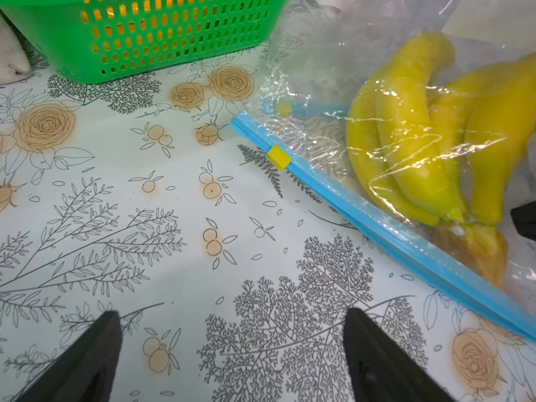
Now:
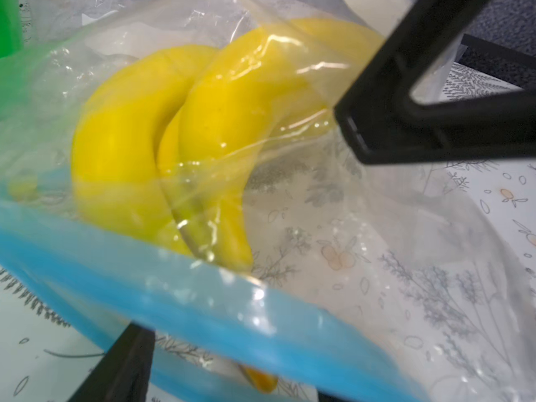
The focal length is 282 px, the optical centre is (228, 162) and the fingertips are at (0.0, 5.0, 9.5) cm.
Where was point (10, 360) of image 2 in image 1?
[292, 208]
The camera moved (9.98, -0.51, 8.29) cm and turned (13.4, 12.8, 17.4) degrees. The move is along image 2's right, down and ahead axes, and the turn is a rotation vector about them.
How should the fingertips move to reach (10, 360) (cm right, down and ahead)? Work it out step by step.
Same point in image 1: (292, 208)
Lens distortion: small
Without the rotation = (292, 208) rotated by (-13.4, -12.8, -17.4) degrees = (252, 263)
Disparity in x = 252 - 10 = 242 px
Pixels from centre = 252 - 228 = 24 px
Depth = (focal length * move right - pixels from centre * move ahead) / disparity = (282 * 9.98 - 24 * 8.29) / 242 = (2814.36 - 198.96) / 242 = 2615.4 / 242 = 10.8 cm
Right of the camera ~ -8.4 cm
Down from the camera ~ 7.1 cm
Offset = (right, down, depth) - fingertips = (-8.4, 7.1, 10.8) - (0.0, 5.0, 9.5) = (-8.4, 2.1, 1.3) cm
Between the fingers? no
